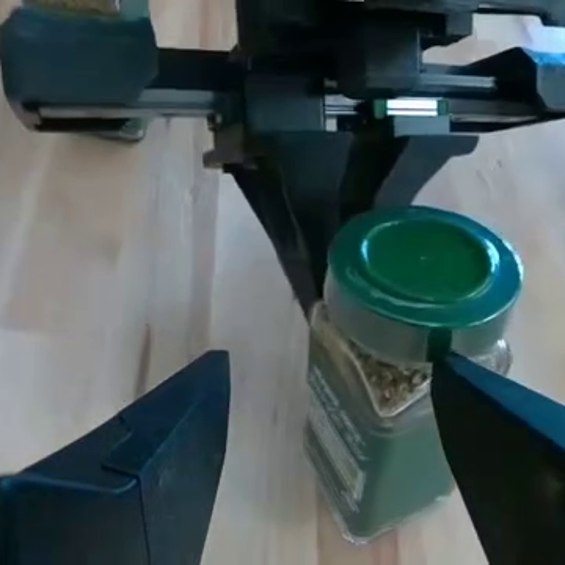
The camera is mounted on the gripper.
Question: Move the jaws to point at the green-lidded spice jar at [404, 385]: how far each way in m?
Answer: Right: 0.017 m, down: 0.008 m.

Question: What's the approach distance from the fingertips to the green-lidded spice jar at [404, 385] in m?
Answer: 0.007 m.

